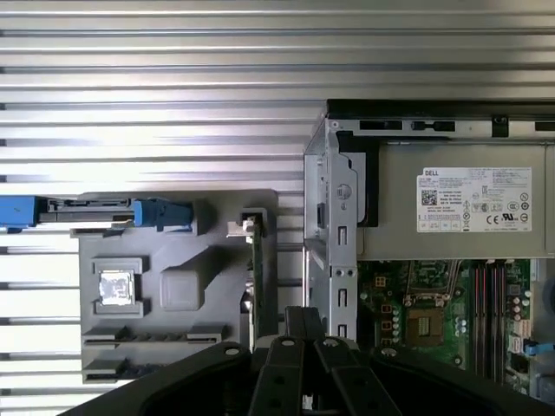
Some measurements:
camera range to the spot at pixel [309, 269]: 0.32 m
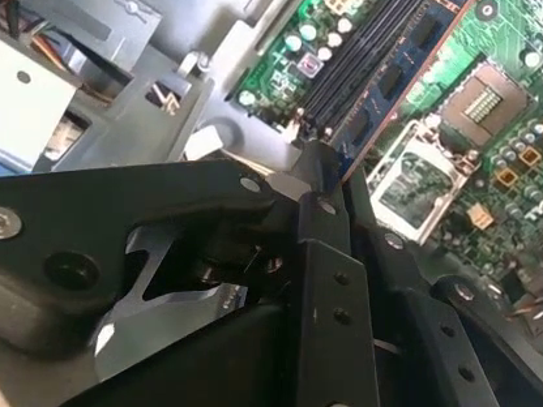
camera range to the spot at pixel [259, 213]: 0.11 m
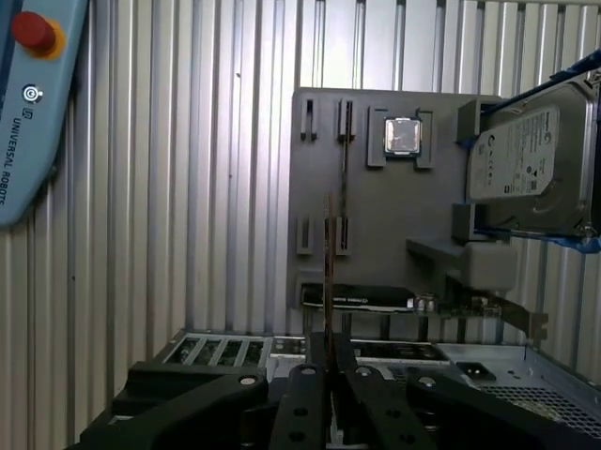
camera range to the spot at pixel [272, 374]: 0.29 m
